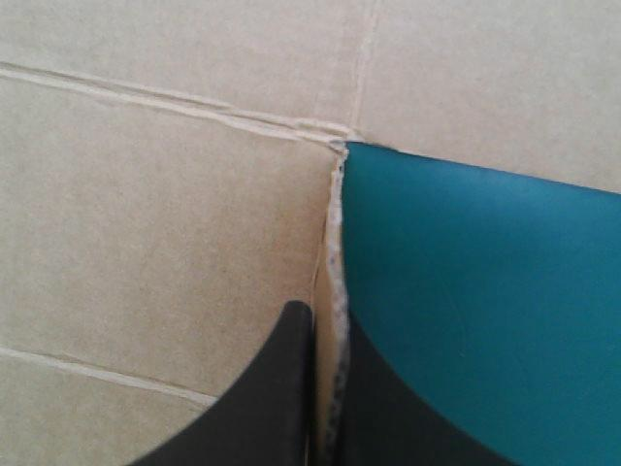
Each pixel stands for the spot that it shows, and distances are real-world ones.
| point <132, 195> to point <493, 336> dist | 11.7 centimeters |
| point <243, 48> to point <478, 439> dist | 13.9 centimeters |
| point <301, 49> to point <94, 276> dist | 9.8 centimeters |
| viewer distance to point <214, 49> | 13.1 centimeters |
